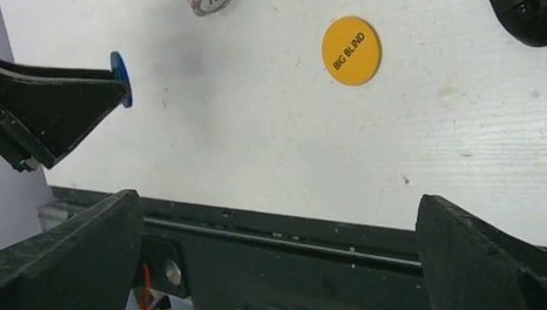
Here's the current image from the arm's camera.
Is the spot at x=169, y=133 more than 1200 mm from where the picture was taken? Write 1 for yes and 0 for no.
0
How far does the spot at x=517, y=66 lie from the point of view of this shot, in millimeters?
285 mm
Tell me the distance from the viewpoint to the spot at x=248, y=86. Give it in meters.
0.441 m
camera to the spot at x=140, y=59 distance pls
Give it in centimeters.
54.1 cm
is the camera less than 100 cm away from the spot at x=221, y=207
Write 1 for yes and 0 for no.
1
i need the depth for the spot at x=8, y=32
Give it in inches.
29.8 in
